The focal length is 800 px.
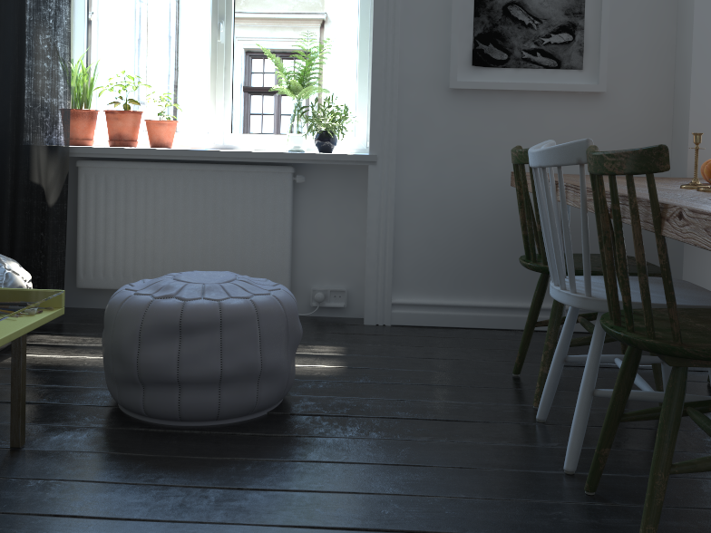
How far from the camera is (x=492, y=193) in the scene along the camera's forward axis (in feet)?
11.7

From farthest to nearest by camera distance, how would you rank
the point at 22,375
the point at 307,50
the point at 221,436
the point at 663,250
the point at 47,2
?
the point at 307,50 > the point at 47,2 > the point at 221,436 > the point at 22,375 > the point at 663,250

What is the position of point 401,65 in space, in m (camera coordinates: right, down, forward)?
(0.21, -0.90, 3.50)

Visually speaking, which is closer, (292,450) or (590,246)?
(292,450)

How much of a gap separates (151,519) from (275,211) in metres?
2.03

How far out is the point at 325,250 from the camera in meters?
3.76

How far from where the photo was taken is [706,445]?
2.30 metres

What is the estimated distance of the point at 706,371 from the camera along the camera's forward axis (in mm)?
3059

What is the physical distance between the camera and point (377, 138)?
353 centimetres

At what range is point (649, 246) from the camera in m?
3.58

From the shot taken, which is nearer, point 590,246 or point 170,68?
point 590,246

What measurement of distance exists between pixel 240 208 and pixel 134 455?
67.3 inches

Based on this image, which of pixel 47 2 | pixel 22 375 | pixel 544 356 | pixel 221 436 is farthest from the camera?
pixel 47 2

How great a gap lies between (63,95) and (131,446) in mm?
1893

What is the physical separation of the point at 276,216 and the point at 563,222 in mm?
1836

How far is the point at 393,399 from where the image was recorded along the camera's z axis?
8.60ft

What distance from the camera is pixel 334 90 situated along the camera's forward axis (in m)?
4.01

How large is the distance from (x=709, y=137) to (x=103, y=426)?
2598 mm

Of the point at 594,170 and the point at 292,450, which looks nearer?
the point at 594,170

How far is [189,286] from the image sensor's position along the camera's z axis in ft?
7.83

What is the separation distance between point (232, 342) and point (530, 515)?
0.92 m

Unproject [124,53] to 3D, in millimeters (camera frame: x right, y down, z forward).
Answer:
(-1192, -1099, 4026)

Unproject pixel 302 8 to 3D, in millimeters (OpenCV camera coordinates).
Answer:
(-271, -1312, 3955)
